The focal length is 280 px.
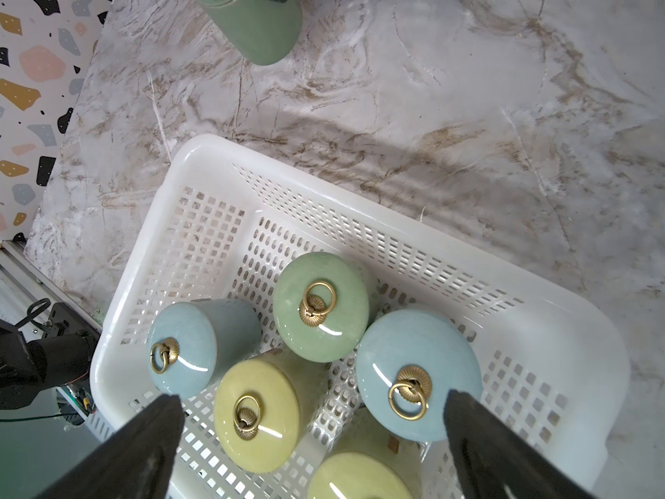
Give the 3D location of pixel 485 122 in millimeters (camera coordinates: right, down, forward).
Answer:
(147, -114, 280)

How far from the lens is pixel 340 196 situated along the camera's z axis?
0.668 ft

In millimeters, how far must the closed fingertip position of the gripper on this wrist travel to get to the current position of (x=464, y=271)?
135

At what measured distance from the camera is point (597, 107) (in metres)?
0.257

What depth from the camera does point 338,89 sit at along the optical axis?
1.068 ft

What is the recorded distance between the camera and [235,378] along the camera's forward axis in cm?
22.6

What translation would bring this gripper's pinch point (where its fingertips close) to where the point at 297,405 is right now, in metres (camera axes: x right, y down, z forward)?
(-0.022, 0.062, 0.119)

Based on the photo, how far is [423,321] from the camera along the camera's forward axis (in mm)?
194

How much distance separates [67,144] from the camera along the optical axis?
1.530 feet

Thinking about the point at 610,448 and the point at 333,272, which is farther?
the point at 610,448

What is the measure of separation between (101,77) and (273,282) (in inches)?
18.57

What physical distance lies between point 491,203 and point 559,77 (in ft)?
0.392

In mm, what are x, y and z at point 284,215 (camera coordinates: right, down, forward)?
(-56, -36, 315)

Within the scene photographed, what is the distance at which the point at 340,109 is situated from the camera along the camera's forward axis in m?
0.323

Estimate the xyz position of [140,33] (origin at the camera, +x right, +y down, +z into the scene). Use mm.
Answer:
(-315, -329, 435)

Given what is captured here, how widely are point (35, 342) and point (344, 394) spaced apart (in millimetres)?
407

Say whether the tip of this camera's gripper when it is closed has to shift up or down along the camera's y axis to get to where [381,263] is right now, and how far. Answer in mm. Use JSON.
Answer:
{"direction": "up", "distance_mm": 37}

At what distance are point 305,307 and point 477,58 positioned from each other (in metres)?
0.284

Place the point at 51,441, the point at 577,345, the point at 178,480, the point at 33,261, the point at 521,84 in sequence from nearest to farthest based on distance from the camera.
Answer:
the point at 577,345 < the point at 178,480 < the point at 521,84 < the point at 51,441 < the point at 33,261

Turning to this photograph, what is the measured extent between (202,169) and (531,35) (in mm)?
335

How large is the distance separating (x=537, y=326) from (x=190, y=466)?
291mm

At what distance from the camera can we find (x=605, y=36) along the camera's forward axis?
0.261m

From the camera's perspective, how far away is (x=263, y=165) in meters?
0.225

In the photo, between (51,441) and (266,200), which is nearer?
(266,200)

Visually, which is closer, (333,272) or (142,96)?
(333,272)

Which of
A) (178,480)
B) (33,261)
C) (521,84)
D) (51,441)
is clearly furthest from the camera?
(33,261)

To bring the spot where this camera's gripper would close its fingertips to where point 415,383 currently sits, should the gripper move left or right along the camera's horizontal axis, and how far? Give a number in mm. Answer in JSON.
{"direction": "right", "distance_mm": 57}
